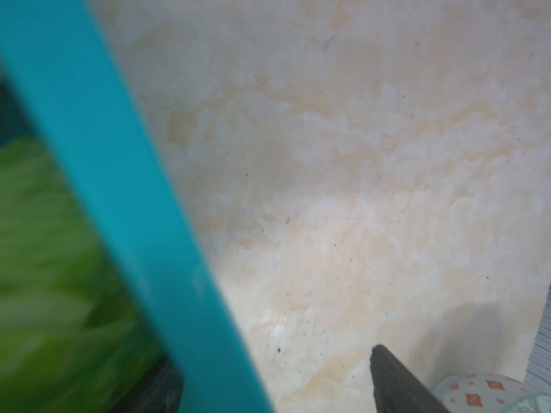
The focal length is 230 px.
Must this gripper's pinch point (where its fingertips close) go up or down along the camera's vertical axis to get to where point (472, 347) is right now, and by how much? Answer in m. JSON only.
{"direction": "down", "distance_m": 0.068}

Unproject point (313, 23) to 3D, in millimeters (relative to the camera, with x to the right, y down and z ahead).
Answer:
(21, -92, 129)

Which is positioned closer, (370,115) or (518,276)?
(370,115)

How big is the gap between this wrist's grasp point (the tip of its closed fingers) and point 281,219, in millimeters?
69

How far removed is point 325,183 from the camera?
5.74 inches

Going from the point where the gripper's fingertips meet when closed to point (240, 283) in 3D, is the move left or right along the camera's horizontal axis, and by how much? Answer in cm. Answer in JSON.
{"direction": "left", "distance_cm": 2.4}

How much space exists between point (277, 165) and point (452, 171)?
0.443 feet

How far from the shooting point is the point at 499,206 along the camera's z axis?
186mm

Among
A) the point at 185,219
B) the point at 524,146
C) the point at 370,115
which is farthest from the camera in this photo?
the point at 524,146

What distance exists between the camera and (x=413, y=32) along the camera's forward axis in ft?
0.47

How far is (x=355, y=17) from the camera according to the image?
13.4cm

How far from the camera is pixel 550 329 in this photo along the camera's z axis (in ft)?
0.72

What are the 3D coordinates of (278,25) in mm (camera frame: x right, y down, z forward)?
(2, -88, 125)

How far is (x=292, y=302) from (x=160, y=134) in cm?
12.2

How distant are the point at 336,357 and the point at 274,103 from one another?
17.0 centimetres

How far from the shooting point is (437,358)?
197 mm

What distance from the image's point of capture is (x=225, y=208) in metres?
0.13

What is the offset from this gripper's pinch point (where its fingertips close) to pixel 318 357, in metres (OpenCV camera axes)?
(0.029, 0.049, 0.073)

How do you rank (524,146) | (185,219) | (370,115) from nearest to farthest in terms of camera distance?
(185,219) → (370,115) → (524,146)

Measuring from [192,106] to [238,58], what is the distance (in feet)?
0.11

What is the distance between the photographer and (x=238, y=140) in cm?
12.9

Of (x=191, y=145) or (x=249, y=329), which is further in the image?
(x=249, y=329)

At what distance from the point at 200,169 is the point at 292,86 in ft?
0.22

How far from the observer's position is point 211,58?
12.0 cm

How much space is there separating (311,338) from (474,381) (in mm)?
166

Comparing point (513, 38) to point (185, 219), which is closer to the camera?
point (185, 219)

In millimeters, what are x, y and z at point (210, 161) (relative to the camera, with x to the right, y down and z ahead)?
(-35, -22, 127)
